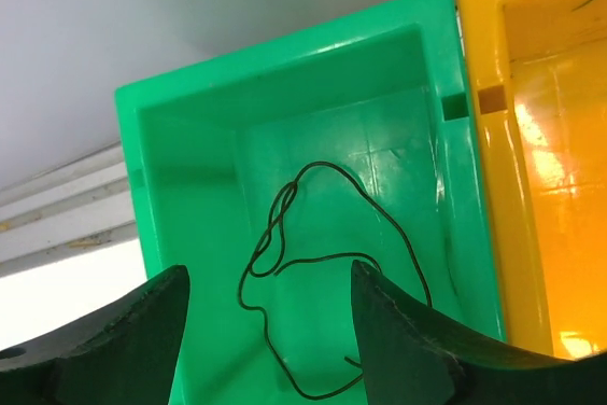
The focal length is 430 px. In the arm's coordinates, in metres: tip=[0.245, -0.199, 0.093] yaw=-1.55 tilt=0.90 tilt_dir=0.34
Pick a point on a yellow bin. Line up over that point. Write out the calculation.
Yellow bin: at (544, 22)
Spot straight below the gripper: (326, 252)
Error right in the picture ≈ 0.088 m
Error up in the picture ≈ 0.081 m
Picture right, in the arm's axes = (cos(yaw), sin(yaw)) = (cos(-1.55), sin(-1.55)) = (0.021, -1.000)
Picture up, in the arm's axes = (-sin(yaw), cos(yaw)) = (1.000, 0.021)
Move = error right × picture right + error up × picture up = 0.088 × (0.021, -1.000) + 0.081 × (1.000, 0.021) = (0.083, -0.086) m
Target = tip + move = (0.245, -0.199) + (0.083, -0.086) = (0.328, -0.285) m
Distance to move = √(0.083² + (-0.086)²) = 0.120 m
Lined up already (within 0.02 m)? 0.120 ≥ 0.02, so no
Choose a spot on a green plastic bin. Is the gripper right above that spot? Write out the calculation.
Green plastic bin: at (362, 92)
Spot straight below the gripper: (326, 252)
Error right in the picture ≈ 0.023 m
Error up in the picture ≈ 0.075 m
Picture right, in the arm's axes = (cos(yaw), sin(yaw)) = (cos(-1.55), sin(-1.55)) = (0.021, -1.000)
Picture up, in the arm's axes = (-sin(yaw), cos(yaw)) = (1.000, 0.021)
Move = error right × picture right + error up × picture up = 0.023 × (0.021, -1.000) + 0.075 × (1.000, 0.021) = (0.075, -0.021) m
Target = tip + move = (0.245, -0.199) + (0.075, -0.021) = (0.320, -0.220) m
Distance to move = √(0.075² + (-0.021)²) = 0.078 m
Lined up (within 0.02 m)? 0.078 ≥ 0.02, so no
